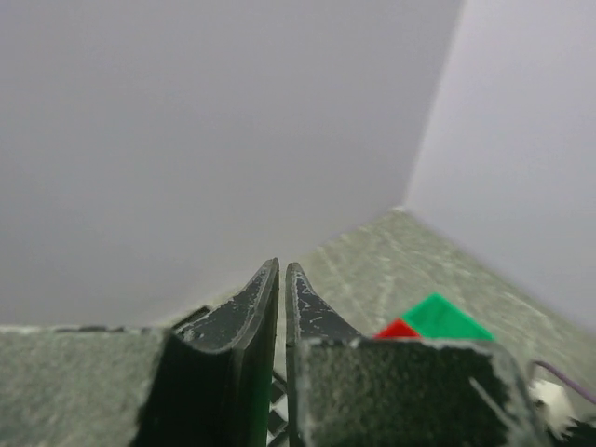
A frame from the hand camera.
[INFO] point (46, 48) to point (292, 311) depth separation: 337 mm
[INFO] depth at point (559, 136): 778 mm
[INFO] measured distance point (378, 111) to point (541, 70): 343 mm
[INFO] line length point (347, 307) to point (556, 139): 587 mm
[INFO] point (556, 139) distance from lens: 782 mm
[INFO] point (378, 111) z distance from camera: 863 mm
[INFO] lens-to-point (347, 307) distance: 847 mm
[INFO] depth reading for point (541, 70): 761 mm
